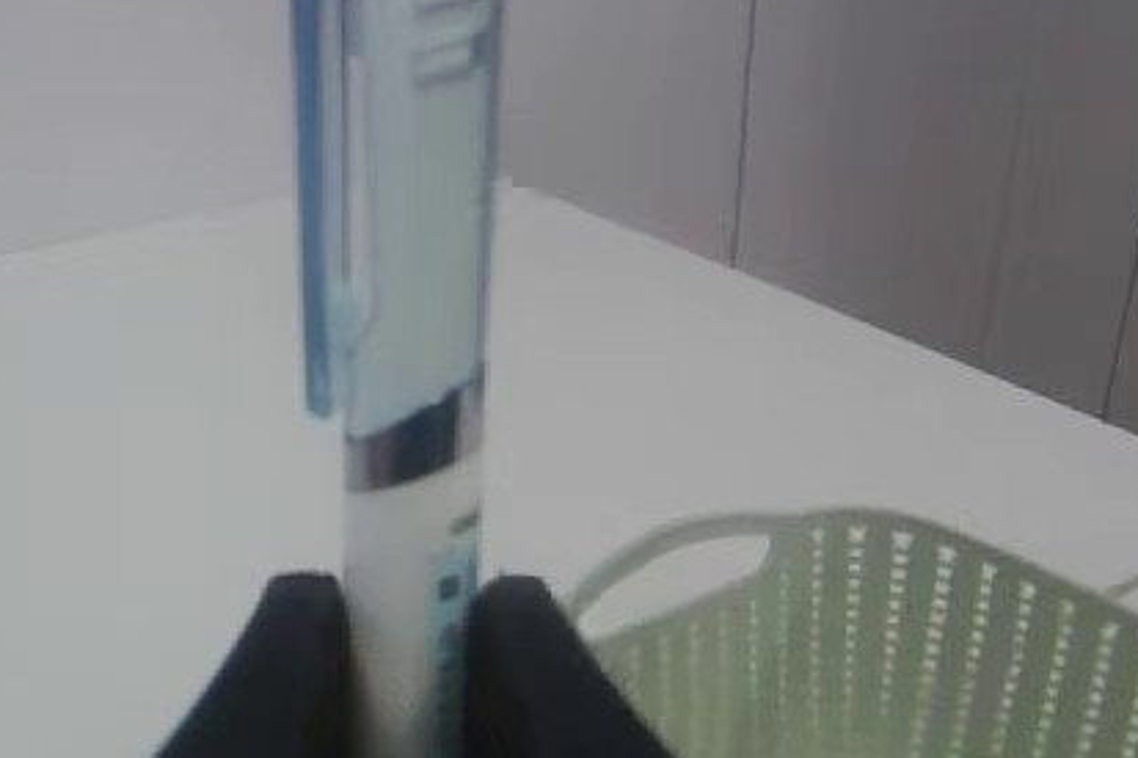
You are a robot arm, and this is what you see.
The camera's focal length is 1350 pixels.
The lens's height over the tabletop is 30.7 centimeters.
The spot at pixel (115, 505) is 0.0 centimeters above the tabletop.
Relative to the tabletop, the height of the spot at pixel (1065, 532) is 0.0 centimeters.
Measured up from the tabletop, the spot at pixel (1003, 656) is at 6.4 centimeters.
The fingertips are 22.8 centimeters off the tabletop.
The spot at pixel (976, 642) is 6.5 centimeters above the tabletop.
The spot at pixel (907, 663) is 5.0 centimeters above the tabletop.
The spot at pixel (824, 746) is 2.0 centimeters above the tabletop.
